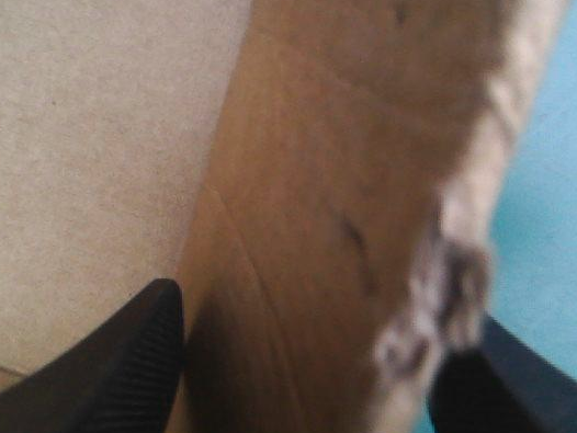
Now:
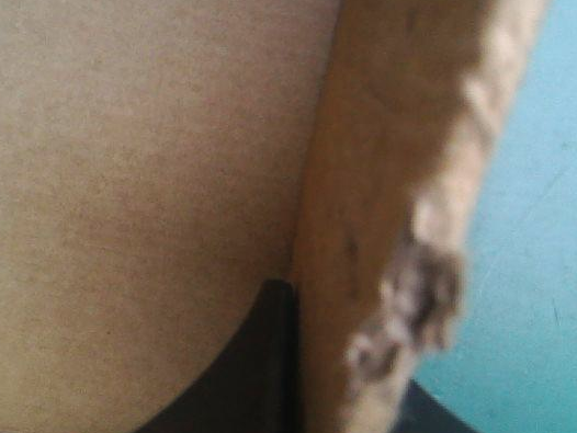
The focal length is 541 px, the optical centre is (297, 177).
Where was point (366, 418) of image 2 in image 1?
on the gripper
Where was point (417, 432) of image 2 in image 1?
on the gripper
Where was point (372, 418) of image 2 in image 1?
on the gripper
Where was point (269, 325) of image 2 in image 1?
on the gripper
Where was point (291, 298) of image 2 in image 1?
on the gripper
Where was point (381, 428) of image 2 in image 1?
on the gripper
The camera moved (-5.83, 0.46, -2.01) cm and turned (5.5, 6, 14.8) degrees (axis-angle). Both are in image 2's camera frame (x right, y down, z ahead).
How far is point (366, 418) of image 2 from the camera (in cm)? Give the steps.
In image 1: it moves with the camera, so can't triangulate
Estimated depth ~ 7.0 cm
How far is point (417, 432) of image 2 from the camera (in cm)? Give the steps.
In image 1: it moves with the camera, so can't triangulate
Estimated depth ~ 6.7 cm
